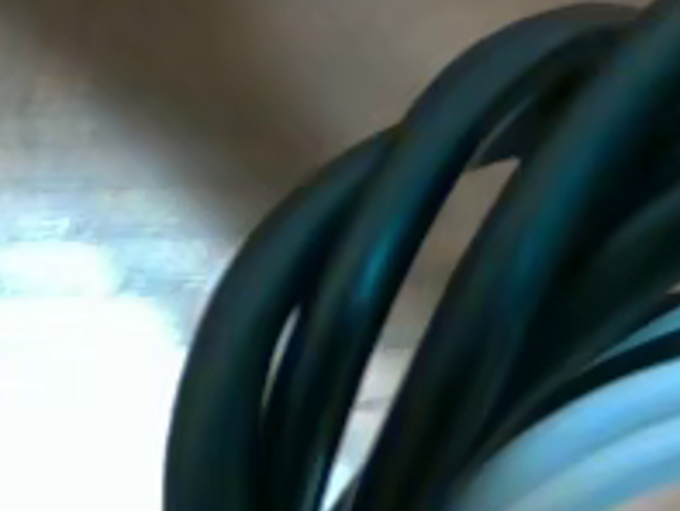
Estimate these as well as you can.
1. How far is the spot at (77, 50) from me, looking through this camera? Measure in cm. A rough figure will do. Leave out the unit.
15
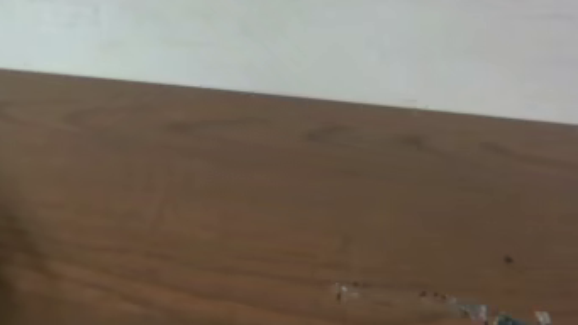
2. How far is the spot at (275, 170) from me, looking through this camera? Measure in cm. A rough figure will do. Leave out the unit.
47
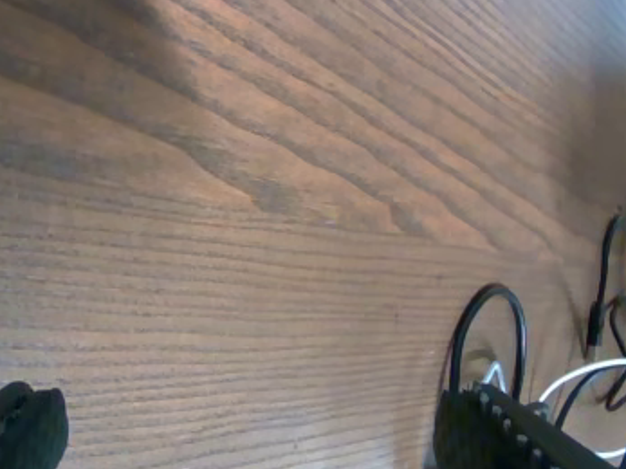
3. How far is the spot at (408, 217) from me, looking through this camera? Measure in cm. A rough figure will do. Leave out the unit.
26
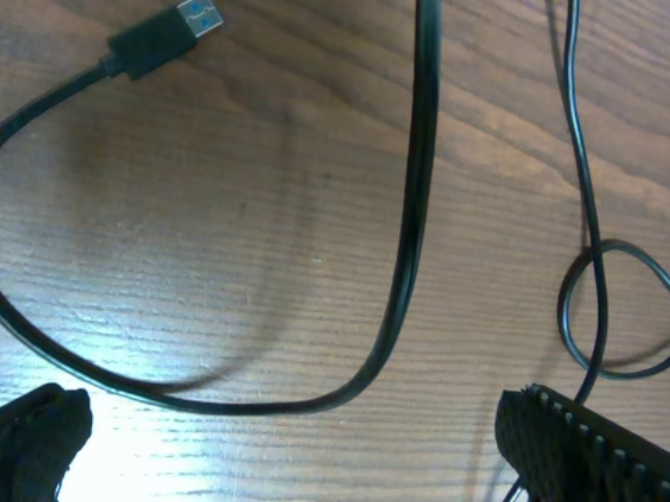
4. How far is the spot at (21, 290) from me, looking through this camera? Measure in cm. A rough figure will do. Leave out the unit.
15
